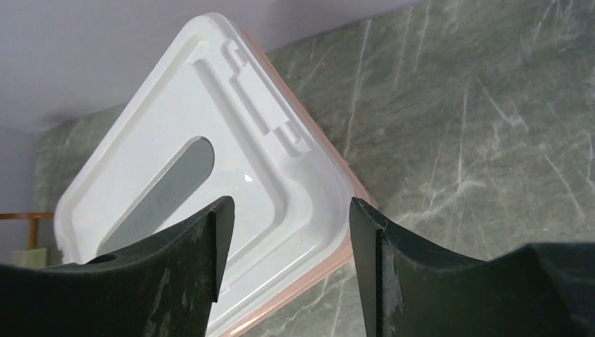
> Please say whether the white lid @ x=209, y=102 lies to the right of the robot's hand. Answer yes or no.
No
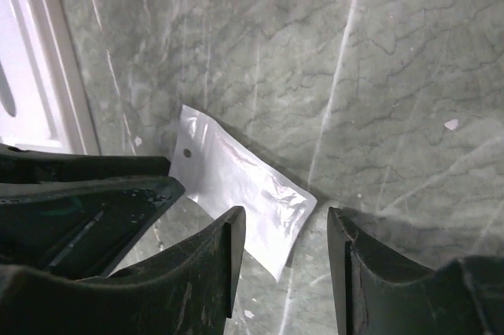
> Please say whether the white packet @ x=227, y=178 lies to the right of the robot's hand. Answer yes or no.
No
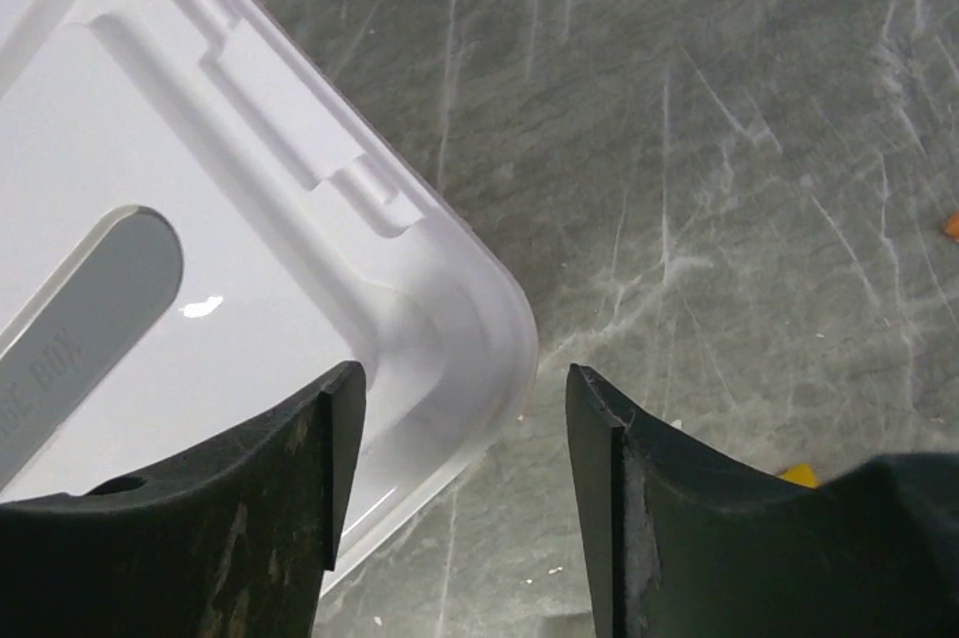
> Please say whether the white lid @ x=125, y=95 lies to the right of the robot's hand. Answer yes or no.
No
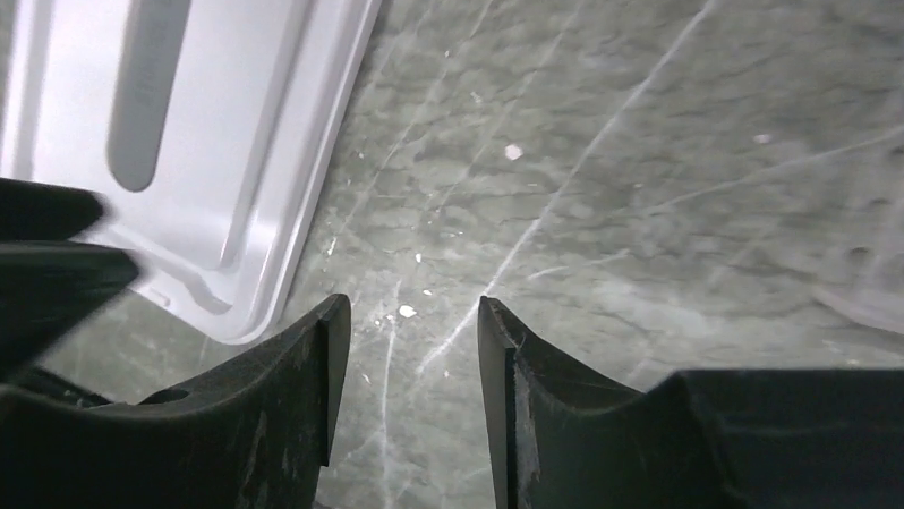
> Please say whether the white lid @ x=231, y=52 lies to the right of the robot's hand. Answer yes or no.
No
